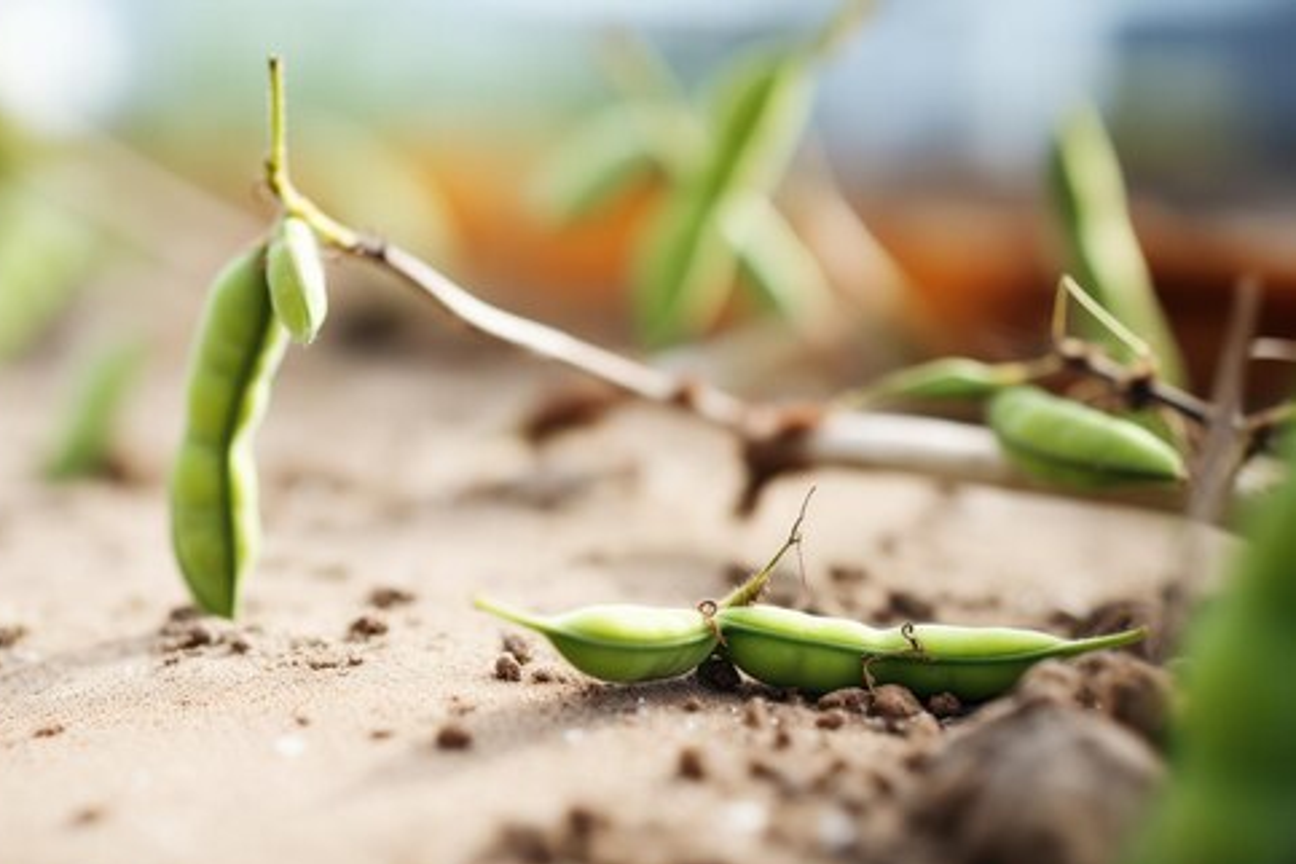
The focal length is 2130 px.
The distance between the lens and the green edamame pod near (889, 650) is 28.1 cm.
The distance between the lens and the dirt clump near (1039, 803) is 23.6 cm.
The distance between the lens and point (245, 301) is 28.7 cm.
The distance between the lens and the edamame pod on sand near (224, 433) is 29.8 cm.
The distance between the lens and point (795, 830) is 24.9 cm.
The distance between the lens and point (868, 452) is 35.1 cm.
